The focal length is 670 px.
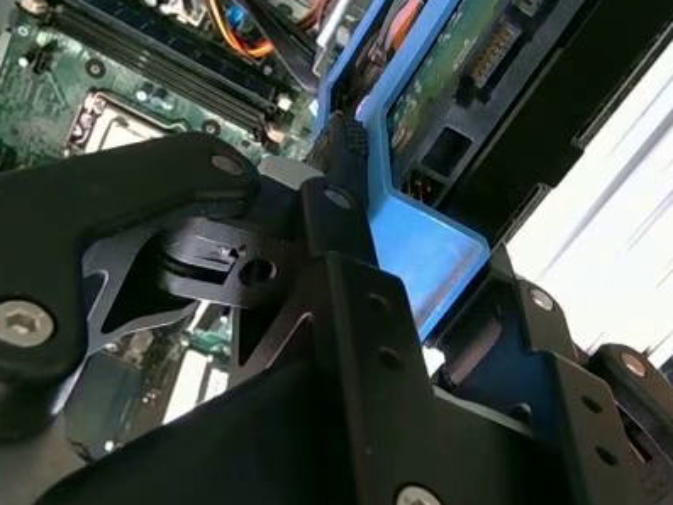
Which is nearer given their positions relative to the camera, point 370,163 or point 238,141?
point 370,163

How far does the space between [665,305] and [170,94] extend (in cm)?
38.5

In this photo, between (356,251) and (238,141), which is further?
(238,141)

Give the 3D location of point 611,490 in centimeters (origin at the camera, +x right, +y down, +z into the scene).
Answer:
(3.3, 2.8, 8.0)

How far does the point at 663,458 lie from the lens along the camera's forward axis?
106 mm

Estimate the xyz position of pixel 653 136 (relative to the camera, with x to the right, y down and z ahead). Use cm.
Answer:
(20.7, -7.6, 42.9)

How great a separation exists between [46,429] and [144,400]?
1.280 feet

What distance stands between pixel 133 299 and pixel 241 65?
0.30 metres

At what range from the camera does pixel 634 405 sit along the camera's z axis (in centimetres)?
11.1

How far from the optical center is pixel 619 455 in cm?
8.7

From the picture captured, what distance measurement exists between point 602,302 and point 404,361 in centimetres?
45.8

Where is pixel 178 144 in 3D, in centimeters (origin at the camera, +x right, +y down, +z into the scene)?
(-2.6, -1.8, 11.1)

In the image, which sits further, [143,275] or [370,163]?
[370,163]

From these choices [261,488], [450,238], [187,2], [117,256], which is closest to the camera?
[261,488]

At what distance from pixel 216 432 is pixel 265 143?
34.9 centimetres

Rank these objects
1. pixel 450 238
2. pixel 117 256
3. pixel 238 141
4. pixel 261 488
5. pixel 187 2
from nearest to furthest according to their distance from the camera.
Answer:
pixel 261 488
pixel 117 256
pixel 450 238
pixel 187 2
pixel 238 141

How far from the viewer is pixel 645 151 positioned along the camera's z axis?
0.43 m

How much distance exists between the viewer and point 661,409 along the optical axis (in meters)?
0.11

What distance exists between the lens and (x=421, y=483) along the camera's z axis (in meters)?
0.07

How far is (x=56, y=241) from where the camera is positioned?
81 mm

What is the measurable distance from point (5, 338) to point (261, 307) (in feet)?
0.19

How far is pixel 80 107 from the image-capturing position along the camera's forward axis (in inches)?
15.98

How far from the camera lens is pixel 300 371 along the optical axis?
8.4 centimetres
